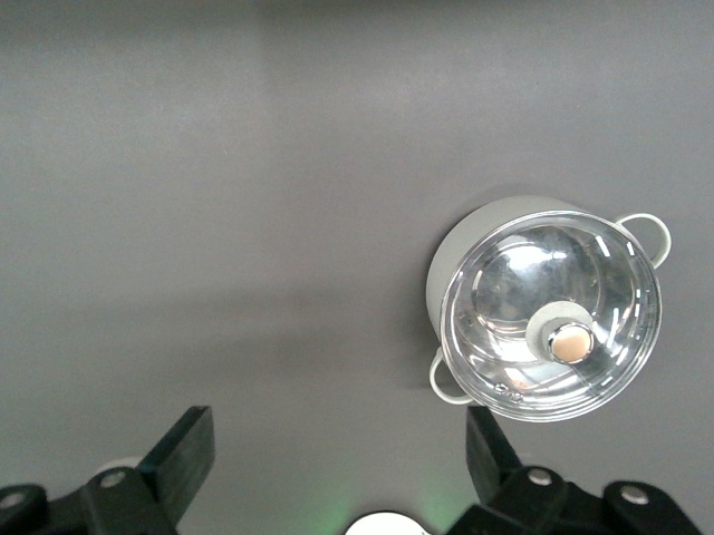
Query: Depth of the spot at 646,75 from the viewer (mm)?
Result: about 520 millimetres
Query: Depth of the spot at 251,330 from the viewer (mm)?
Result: about 615 millimetres
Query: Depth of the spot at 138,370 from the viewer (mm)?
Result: about 634 millimetres
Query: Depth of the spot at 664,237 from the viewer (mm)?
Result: about 490 millimetres
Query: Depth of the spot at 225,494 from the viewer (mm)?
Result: about 686 millimetres
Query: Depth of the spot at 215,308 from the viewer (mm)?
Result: about 608 millimetres
